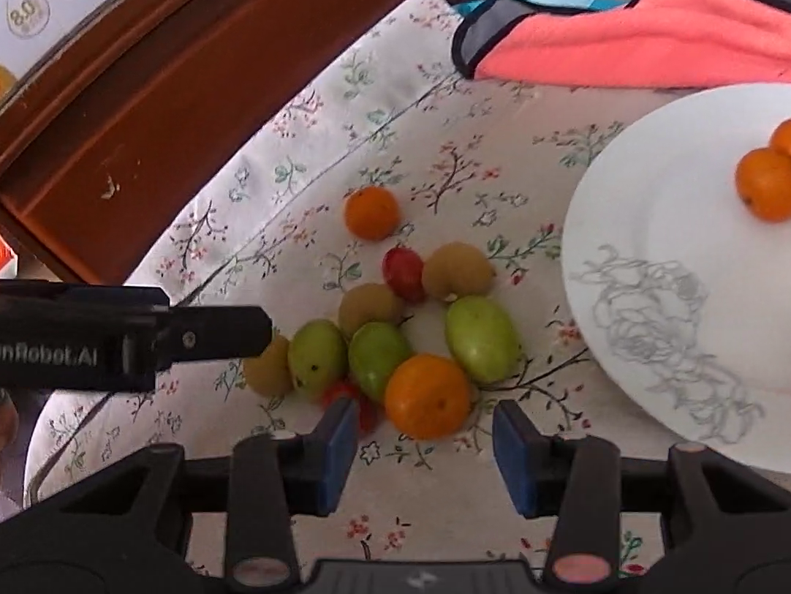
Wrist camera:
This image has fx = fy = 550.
Question: Which side of the frame, right or left, holds the white plate at pixel (702, 308)?
Answer: right

Question: If the robot kept only the right half of the image, would the part of the white plate at pixel (702, 308) still be visible?
Answer: yes

